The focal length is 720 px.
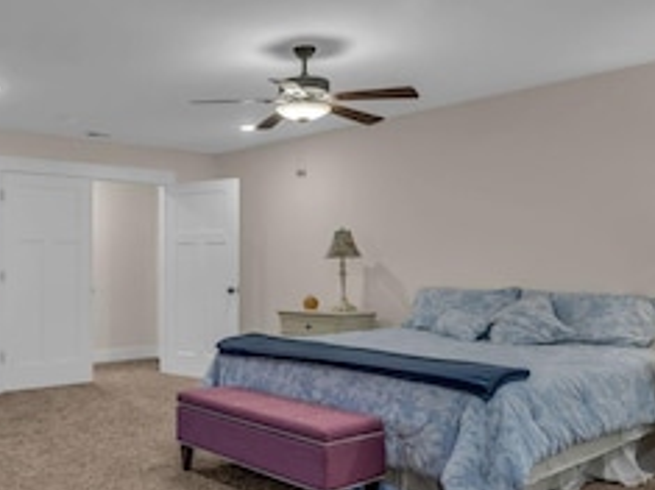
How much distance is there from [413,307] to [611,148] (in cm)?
165

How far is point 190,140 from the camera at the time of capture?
21.9ft

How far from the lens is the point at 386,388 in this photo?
3.48 m

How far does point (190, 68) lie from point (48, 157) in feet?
8.34

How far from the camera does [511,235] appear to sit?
5.40m

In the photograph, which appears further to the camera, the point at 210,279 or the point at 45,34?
the point at 210,279

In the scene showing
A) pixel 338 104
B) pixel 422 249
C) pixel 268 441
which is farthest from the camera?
pixel 422 249

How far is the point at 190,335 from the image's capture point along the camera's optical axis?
22.7ft

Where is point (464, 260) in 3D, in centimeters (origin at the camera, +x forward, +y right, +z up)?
(565, 92, -12)

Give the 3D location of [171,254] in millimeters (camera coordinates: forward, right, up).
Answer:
(7011, -1598, -101)

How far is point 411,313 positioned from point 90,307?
295 centimetres

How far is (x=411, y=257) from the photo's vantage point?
5.98m

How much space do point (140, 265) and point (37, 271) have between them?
2167mm

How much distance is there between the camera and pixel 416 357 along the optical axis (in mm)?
3734

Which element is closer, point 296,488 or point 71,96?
point 296,488

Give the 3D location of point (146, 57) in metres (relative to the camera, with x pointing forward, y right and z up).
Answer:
(3.97, -1.05, 1.06)

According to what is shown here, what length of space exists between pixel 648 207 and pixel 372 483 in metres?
2.58

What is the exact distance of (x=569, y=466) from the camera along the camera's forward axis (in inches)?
141

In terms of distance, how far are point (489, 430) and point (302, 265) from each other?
373 centimetres

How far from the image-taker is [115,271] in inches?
315

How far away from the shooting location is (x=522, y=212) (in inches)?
211

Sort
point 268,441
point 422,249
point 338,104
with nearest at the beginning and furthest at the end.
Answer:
1. point 268,441
2. point 338,104
3. point 422,249

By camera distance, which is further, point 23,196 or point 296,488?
point 23,196
